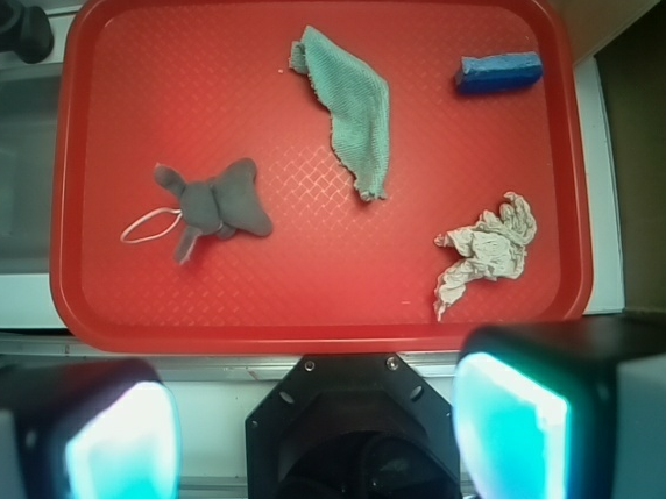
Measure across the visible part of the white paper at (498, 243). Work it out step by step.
Real span ≈ 9.0 cm
Endpoints: (437, 282), (535, 221)
Apparent span = √((535 - 437)² + (282 - 221)²) = 115 px
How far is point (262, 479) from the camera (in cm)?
25.7
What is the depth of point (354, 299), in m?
0.29
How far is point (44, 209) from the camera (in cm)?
30.4
